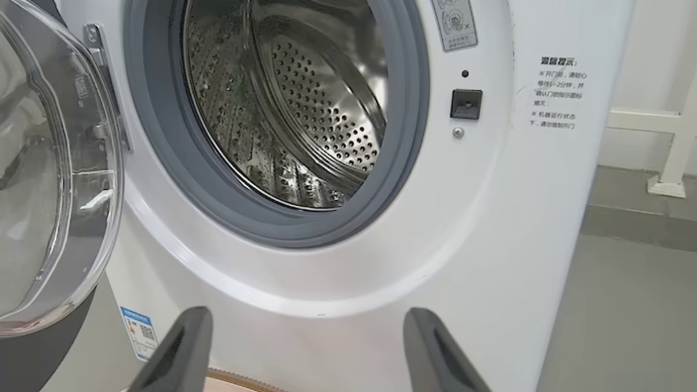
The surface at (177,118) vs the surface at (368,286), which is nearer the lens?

surface at (368,286)

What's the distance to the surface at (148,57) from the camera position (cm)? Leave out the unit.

53.3

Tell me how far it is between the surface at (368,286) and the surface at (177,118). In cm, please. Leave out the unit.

30.3

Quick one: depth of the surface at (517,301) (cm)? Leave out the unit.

42.3

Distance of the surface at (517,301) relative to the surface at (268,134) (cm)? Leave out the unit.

56.2

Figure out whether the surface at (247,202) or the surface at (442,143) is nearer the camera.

surface at (442,143)

